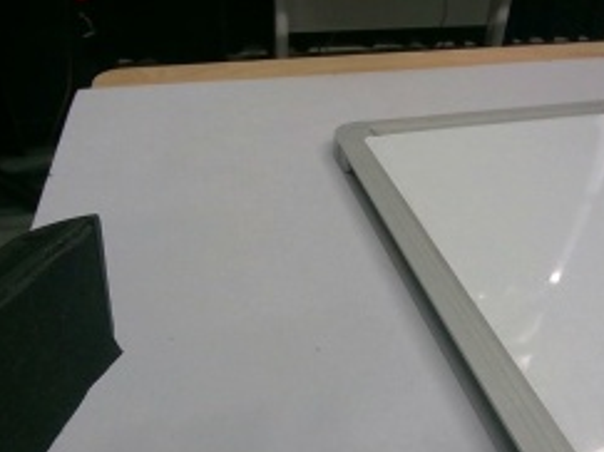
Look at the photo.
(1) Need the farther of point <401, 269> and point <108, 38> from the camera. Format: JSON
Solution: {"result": "point <108, 38>"}
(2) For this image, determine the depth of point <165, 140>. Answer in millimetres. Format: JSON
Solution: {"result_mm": 350}
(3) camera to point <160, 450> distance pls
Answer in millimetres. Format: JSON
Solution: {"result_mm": 179}
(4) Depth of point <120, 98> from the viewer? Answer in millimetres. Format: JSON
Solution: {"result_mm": 402}
